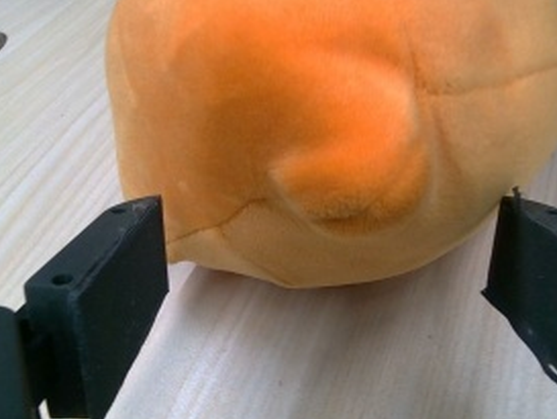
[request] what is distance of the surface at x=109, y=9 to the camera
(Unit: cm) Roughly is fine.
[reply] 32 centimetres
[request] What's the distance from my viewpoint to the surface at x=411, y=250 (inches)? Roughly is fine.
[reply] 4 inches
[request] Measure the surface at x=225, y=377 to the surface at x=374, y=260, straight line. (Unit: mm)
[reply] 67 millimetres
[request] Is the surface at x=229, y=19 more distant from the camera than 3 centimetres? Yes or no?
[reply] yes
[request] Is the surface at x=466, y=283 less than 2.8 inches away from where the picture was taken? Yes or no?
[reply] no
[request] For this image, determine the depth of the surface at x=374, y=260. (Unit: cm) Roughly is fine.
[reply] 11 centimetres
